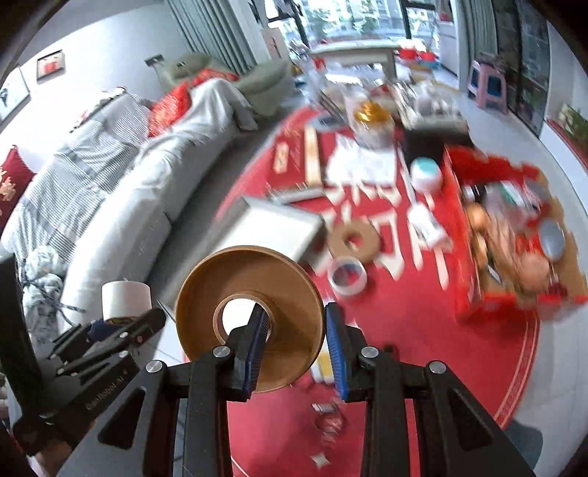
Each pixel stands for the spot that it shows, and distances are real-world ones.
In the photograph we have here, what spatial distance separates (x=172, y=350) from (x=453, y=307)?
1016mm

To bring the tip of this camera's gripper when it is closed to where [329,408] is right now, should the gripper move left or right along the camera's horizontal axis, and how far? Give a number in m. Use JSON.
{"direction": "right", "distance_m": 0.041}

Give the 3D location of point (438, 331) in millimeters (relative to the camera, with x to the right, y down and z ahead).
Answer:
(194, 109, 252)

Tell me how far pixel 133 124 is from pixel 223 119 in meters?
0.722

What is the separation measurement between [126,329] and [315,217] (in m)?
0.321

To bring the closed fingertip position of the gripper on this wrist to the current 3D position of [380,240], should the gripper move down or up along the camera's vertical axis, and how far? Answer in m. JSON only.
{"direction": "up", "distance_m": 0.054}

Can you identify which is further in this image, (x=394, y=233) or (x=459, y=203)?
(x=394, y=233)

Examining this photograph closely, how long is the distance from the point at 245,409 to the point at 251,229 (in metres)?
0.327

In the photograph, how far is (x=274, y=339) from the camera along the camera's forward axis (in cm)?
12.4

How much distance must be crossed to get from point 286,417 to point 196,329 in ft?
0.712

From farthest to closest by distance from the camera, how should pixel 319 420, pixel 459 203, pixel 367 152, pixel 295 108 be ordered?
pixel 295 108 > pixel 367 152 > pixel 459 203 > pixel 319 420

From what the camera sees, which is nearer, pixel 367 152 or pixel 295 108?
pixel 367 152

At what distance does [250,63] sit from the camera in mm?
1845

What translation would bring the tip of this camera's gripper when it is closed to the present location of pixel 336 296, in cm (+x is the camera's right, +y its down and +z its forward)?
(5.8, 2.9, 19.6)

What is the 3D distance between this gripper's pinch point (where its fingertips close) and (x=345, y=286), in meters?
0.212

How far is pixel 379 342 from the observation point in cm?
27.1

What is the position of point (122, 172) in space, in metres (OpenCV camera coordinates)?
(-1.135, -0.516, 1.089)

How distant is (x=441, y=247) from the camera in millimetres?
314

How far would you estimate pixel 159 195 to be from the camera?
2.981 feet

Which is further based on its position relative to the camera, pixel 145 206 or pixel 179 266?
pixel 179 266

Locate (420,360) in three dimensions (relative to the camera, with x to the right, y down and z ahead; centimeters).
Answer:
(16.2, 14.3, 24.0)

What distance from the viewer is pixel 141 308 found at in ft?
0.486

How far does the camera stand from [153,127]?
1190 mm

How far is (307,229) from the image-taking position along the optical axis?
0.404 m

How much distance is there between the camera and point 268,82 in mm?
1524

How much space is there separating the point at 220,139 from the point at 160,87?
3.950ft

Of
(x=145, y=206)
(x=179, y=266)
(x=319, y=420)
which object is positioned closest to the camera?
(x=319, y=420)
